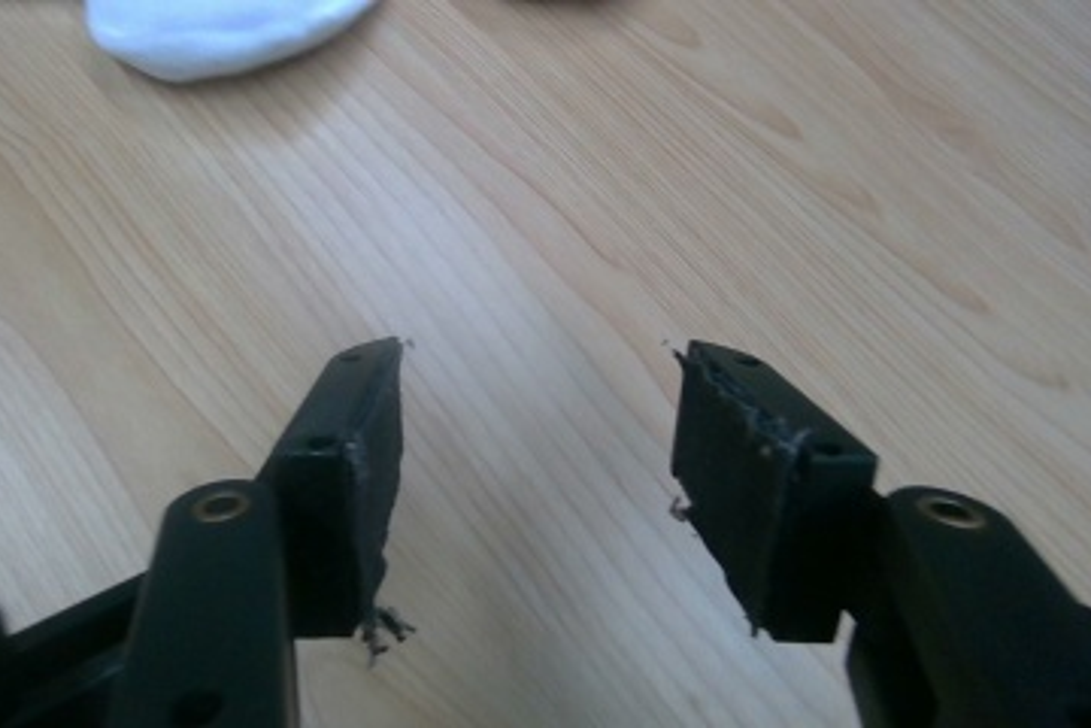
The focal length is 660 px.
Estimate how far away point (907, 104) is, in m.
0.249
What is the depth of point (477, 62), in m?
0.216
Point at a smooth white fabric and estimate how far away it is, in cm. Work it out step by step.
Position in the image: (183, 37)
Endpoints: (95, 40), (325, 40)
Apparent size = 325 − 95 = 230 px
True size ≈ 6.5 cm
Depth = focal length × true size / apparent size = 660 × 6.5 / 230 = 18.7 cm
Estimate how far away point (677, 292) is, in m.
0.197
